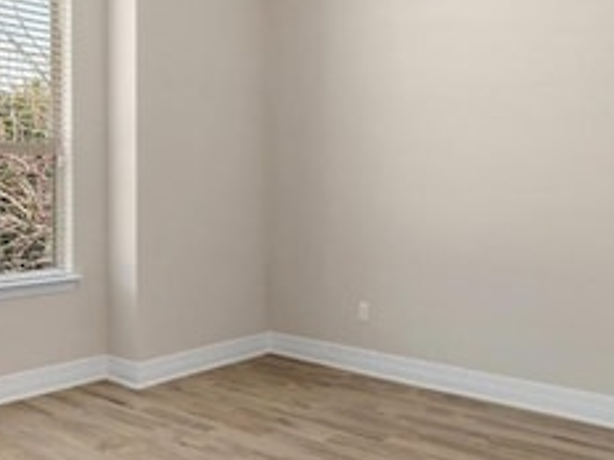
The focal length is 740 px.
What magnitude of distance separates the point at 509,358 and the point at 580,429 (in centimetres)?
50

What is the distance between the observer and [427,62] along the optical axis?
4138mm

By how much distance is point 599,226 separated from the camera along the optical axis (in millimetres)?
3604

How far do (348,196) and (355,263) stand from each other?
40 centimetres

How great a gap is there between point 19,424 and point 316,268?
1997 millimetres

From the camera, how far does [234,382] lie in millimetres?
4250

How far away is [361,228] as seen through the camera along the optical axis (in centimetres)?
449

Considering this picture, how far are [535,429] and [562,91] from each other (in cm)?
161

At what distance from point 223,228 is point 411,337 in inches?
52.0

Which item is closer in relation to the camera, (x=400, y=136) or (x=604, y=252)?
(x=604, y=252)

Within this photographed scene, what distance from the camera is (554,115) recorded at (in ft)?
12.1

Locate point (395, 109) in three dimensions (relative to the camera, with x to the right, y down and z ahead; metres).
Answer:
(0.50, -0.71, 4.28)

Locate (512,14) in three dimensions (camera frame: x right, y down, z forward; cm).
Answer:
(103, -111, 380)

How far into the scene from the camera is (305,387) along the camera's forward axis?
13.7ft

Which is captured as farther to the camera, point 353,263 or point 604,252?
point 353,263

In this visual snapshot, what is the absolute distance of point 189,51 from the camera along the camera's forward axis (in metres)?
4.34

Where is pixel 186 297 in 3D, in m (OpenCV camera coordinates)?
(-0.73, 0.39, 4.41)

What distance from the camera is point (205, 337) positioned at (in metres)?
4.52

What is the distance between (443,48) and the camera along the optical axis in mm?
4066

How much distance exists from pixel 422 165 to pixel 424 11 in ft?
2.81
